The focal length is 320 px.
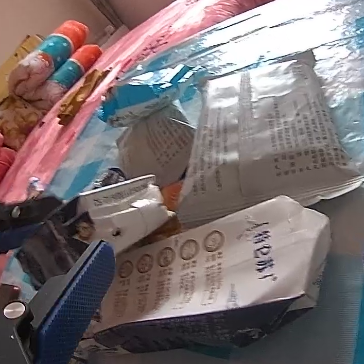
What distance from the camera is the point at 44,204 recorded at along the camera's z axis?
211mm

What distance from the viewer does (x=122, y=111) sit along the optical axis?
0.889 ft

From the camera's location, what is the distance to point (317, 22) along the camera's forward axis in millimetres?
264

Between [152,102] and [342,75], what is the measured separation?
14.8 cm

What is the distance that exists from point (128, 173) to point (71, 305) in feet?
0.576

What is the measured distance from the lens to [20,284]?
0.321m

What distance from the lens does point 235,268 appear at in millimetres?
131

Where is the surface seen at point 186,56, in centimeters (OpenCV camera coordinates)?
(0.2, -17.6, 42.2)

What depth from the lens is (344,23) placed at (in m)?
0.234

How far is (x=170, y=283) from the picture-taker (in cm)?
14.7

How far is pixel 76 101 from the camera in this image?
1.275 meters

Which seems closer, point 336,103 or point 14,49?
point 336,103

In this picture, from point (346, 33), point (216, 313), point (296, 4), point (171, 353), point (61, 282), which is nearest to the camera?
point (61, 282)

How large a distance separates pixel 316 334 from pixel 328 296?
0.70 inches

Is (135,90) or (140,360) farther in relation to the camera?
(135,90)

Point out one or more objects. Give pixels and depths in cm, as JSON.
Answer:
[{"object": "grey pouch", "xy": [271, 143], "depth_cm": 16.3}]

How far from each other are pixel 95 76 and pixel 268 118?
1329 millimetres

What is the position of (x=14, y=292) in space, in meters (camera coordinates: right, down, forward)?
(-0.194, 0.125, 0.306)
